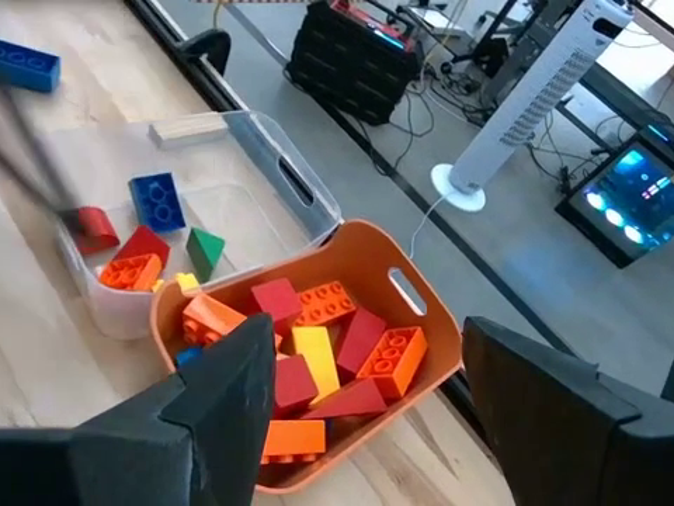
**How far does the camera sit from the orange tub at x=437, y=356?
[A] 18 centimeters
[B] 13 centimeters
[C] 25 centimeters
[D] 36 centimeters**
[D]

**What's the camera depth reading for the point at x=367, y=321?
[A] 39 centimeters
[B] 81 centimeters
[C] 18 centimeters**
[A]

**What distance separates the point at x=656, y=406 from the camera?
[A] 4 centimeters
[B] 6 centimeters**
[B]

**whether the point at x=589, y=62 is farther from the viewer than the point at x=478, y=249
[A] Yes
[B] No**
[B]

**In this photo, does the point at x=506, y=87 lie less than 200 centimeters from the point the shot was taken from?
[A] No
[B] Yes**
[A]

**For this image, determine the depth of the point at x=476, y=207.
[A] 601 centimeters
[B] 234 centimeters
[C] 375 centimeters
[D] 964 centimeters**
[B]

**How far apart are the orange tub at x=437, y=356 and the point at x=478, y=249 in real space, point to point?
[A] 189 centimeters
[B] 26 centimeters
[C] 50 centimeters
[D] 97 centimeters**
[A]

